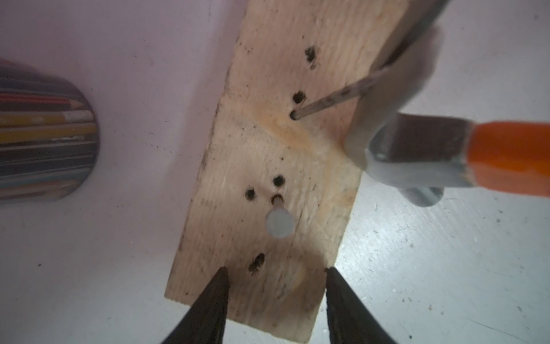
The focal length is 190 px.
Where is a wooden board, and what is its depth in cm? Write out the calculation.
Position in the image: (260, 146)
Edge pixels: (211, 131), (360, 173)
Span in pixels = √((360 - 211)² + (173 - 131)²) = 155 px
True span ≈ 7.8 cm
Depth = focal length · true span / span in pixels = 190 · 7.8 / 155 = 9.6 cm
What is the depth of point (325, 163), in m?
0.10
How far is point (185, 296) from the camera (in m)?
0.10
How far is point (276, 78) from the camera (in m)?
0.09
